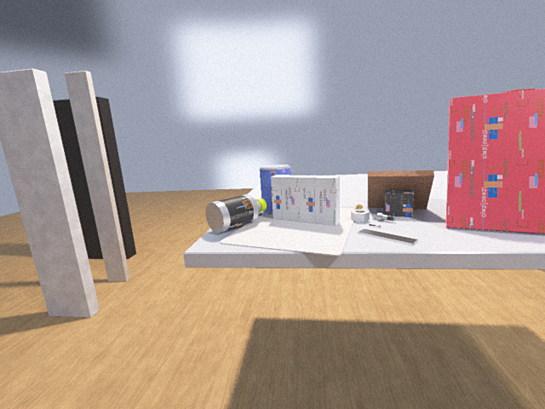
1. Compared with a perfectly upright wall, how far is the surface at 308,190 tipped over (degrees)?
0
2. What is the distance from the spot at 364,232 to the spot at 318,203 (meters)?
0.104
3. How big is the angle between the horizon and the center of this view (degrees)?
13
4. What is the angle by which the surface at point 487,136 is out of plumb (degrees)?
21
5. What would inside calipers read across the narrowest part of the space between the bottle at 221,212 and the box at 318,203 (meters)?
0.014
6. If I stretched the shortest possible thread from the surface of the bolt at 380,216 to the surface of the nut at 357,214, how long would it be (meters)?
0.014
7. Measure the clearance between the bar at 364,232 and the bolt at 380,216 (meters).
0.066
